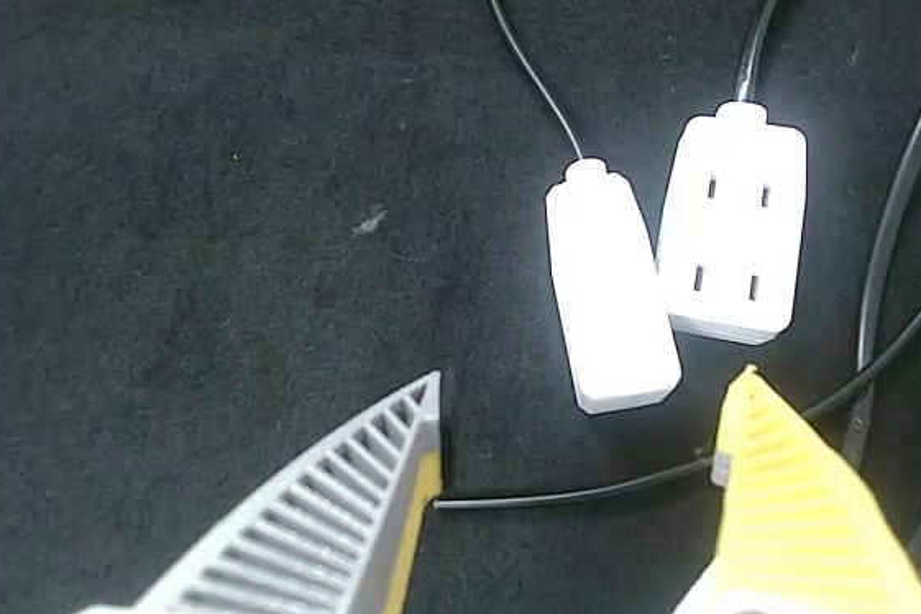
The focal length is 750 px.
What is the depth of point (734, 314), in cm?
15.6
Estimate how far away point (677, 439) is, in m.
0.17
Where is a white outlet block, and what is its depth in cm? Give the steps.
Location: (733, 214)
Edge pixels: (718, 336), (746, 103)
Size in pixels = √((746 - 718)² + (336 - 103)²) = 235 px
Real size ≈ 5.5 cm
Depth = focal length · real size / size in pixels = 750 · 5.5 / 235 = 17.6 cm
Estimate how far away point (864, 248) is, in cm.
17.6
